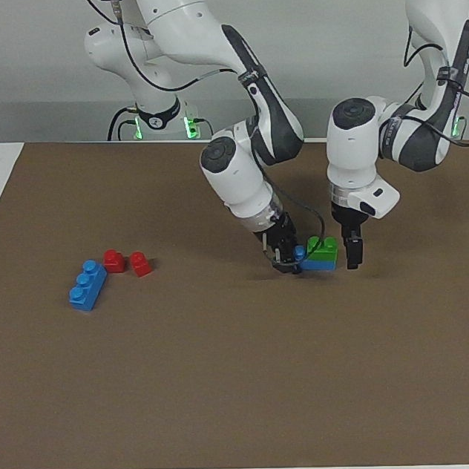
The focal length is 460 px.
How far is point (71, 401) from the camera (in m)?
0.839
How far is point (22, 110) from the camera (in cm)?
189.3
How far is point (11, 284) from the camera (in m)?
0.972
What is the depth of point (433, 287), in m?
0.990
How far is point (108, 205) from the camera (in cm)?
110.1
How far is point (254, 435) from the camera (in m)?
0.809
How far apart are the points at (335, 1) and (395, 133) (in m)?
1.031
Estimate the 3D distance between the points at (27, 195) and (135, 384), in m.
0.578
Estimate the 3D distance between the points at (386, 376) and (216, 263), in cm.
43.4
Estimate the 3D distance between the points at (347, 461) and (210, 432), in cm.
24.7
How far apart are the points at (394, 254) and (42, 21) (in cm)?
146.9
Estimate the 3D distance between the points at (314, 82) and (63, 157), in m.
1.030
